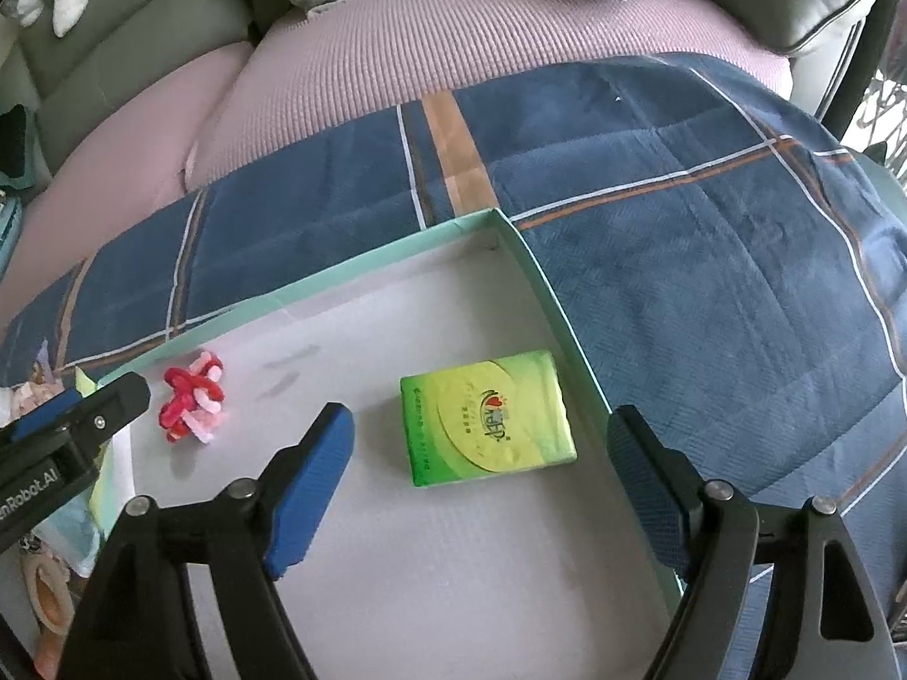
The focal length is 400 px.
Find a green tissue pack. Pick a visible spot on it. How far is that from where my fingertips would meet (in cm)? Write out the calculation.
Where the fingertips would meet: pixel (479, 410), depth ≈ 12.9 cm
Green tissue pack: pixel (489, 417), depth ≈ 14.9 cm
Forward = object depth − fingertip depth = 14.9 − 12.9 = 2.0 cm
Right of the fingertips ≈ 0.4 cm
Down from the fingertips ≈ 0.8 cm
Straight-line distance = √(forward² + right² + down²) = √(2.0² + 0.4² + 0.8²) = 2.2 cm
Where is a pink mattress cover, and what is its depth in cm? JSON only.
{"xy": [453, 23], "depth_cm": 35.8}
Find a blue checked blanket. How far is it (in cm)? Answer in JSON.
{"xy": [730, 271], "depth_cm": 17.7}
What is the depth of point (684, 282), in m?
0.180
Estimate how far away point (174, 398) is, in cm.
16.7
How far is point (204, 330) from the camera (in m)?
0.186
